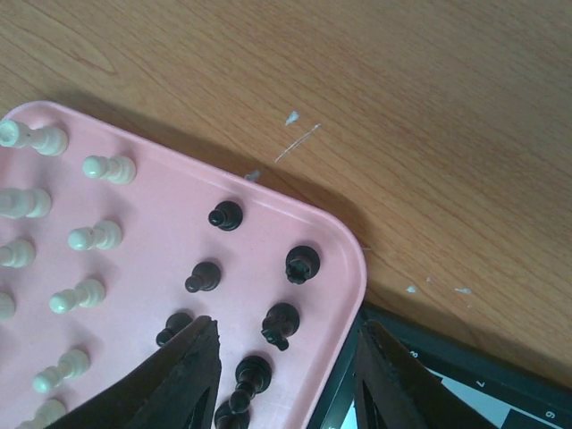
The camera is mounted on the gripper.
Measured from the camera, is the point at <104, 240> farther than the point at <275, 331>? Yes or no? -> Yes.
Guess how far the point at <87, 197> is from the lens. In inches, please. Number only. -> 7.9
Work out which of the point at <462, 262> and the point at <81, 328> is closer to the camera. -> point at <462, 262>
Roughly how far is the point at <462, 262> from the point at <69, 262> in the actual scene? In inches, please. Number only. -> 8.5
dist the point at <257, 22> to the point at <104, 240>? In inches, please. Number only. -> 5.6
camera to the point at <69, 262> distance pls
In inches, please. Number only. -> 8.0
